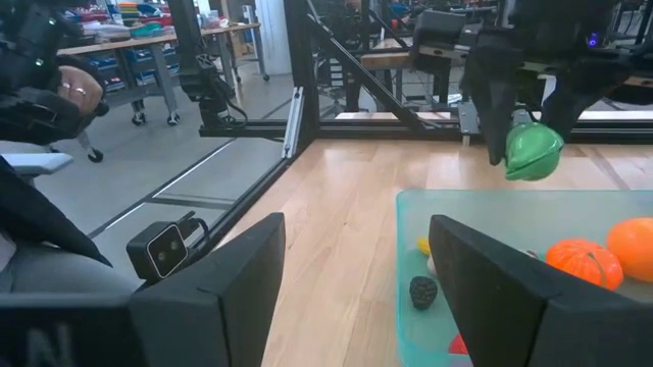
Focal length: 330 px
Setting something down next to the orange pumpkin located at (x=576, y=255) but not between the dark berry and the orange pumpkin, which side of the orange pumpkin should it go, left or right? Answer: right
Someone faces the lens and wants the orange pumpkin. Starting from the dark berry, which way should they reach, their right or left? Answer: left
